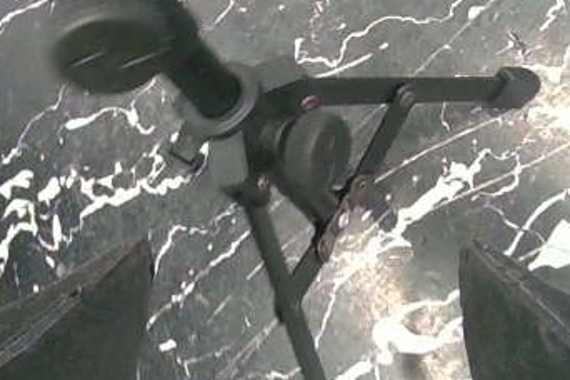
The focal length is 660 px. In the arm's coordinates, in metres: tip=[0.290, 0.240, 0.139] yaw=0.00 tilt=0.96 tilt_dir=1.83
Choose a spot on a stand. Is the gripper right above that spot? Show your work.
Stand: pixel (272, 137)
Going straight down, the gripper lands at: (412, 230)
Error right in the picture ≈ -0.016 m
Error up in the picture ≈ 0.029 m
Picture right, in the arm's axes = (cos(yaw), sin(yaw)) = (cos(0.00), sin(0.00)) = (1.000, 0.000)
Picture up, in the arm's axes = (-sin(yaw), cos(yaw)) = (0.000, 1.000)
Move = error right × picture right + error up × picture up = -0.016 × (1.000, 0.000) + 0.029 × (0.000, 1.000) = (-0.016, 0.029) m
Goal = tip + move = (0.290, 0.240) + (-0.016, 0.029) = (0.274, 0.269) m
Distance to move = √((-0.016)² + 0.029²) = 0.033 m
Lined up (within 0.02 m)? 0.033 ≥ 0.02, so no
